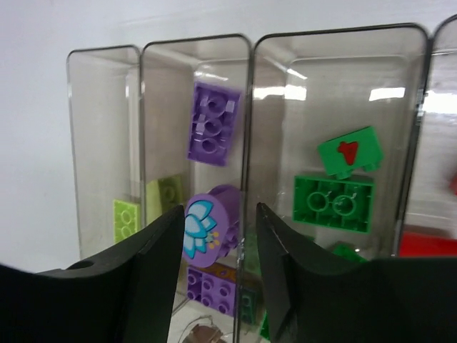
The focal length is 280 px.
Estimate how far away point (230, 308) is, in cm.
23.1
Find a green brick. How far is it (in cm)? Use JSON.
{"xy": [126, 212], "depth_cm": 27.0}
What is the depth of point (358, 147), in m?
0.156
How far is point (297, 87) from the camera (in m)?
0.199
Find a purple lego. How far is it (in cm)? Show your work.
Location: (216, 103)
Endpoints: (203, 162), (218, 86)
Span in pixels = sqrt((218 - 203)^2 + (162 - 86)^2) = 77 px
Actual span ≈ 5.6 cm
Depth = focal length * actual span / span in pixels = 280 * 5.6 / 77 = 20.4 cm
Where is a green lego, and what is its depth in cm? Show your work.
Location: (354, 150)
Endpoints: (323, 164), (379, 145)
Span in pixels = sqrt((379 - 323)^2 + (164 - 145)^2) = 59 px
Actual span ≈ 3.1 cm
Depth = focal length * actual span / span in pixels = 280 * 3.1 / 59 = 14.7 cm
